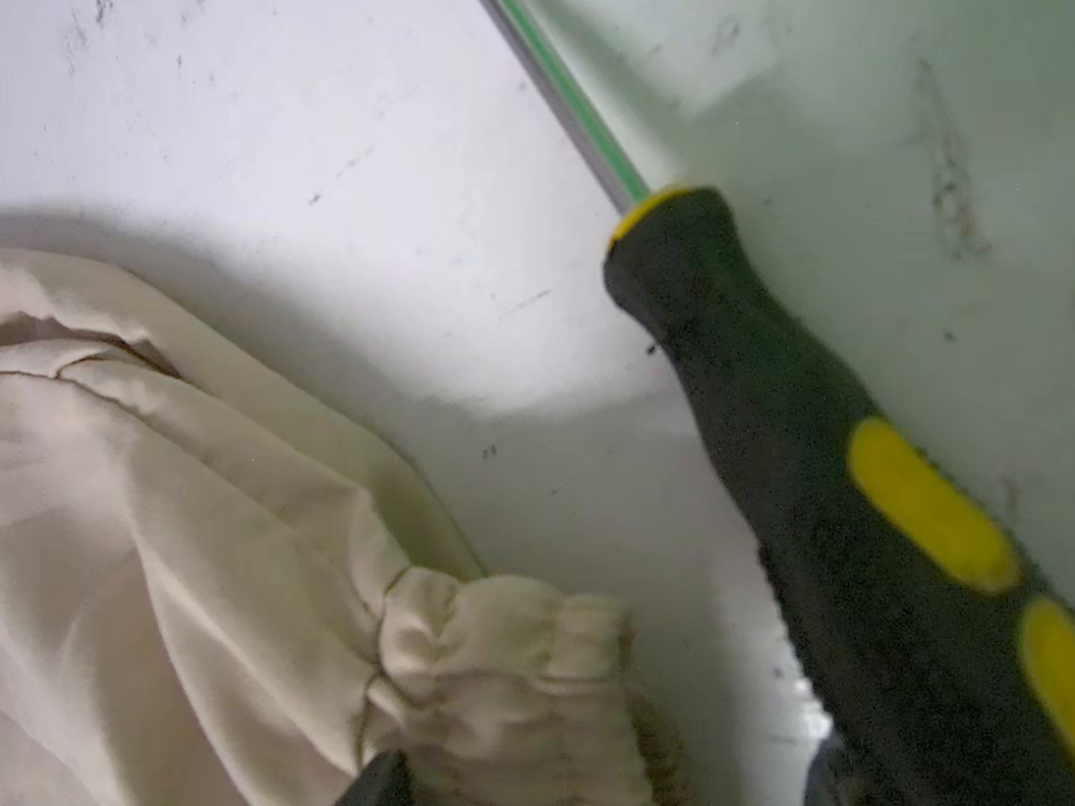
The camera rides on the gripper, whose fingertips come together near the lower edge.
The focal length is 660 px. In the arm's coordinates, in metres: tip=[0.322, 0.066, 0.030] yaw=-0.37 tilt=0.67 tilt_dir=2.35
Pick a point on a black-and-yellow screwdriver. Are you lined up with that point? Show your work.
Black-and-yellow screwdriver: pixel (984, 627)
Where the gripper would land, going straight down: (674, 709)
Gap right in the image ~ 0.044 m
Gap up in the image ~ 0.041 m
Image right, in the arm's axes = (cos(yaw), sin(yaw)) = (cos(-0.37), sin(-0.37)) = (0.932, -0.362)
Image up, in the arm's axes = (-sin(yaw), cos(yaw)) = (0.362, 0.932)
Move = gap right * image right + gap up * image up = 0.044 * (0.932, -0.362) + 0.041 * (0.362, 0.932) = (0.056, 0.022) m
Goal = tip + move = (0.322, 0.066) + (0.056, 0.022) = (0.378, 0.088) m
Length of the move = sqrt(0.056**2 + 0.022**2) = 0.060 m
Lined up (within 0.02 m)? 0.060 >= 0.02, so no
